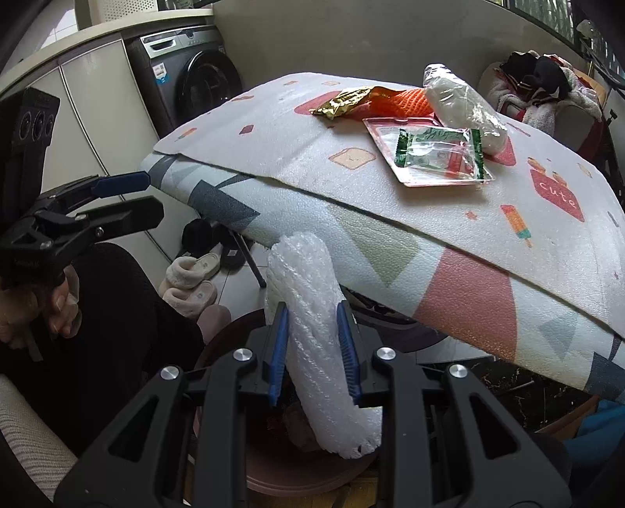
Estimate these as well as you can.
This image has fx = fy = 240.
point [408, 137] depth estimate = 8.5 in
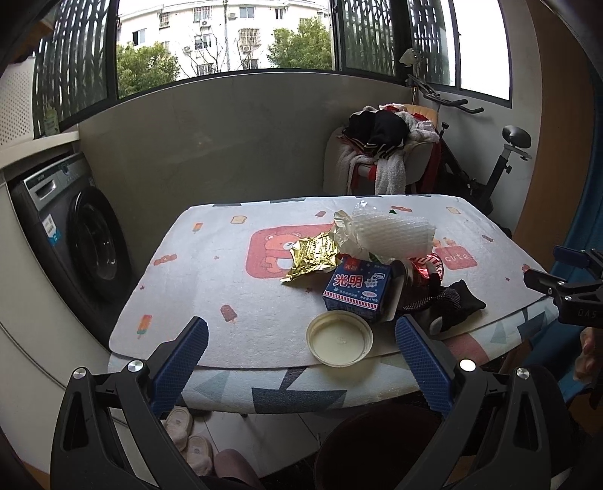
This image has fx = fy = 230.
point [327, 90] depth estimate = 45.5 in
